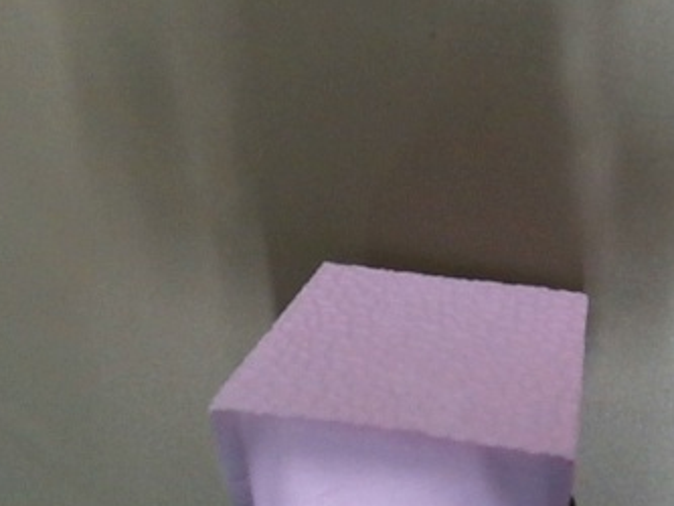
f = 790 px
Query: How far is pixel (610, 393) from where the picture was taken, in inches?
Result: 6.8 inches
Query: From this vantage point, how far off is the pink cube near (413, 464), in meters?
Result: 0.122 meters
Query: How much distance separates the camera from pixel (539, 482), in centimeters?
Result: 11.6 centimeters
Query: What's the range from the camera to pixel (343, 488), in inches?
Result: 5.0 inches
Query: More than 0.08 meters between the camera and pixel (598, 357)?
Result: Yes
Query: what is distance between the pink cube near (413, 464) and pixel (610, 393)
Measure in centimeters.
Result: 7.1 centimeters
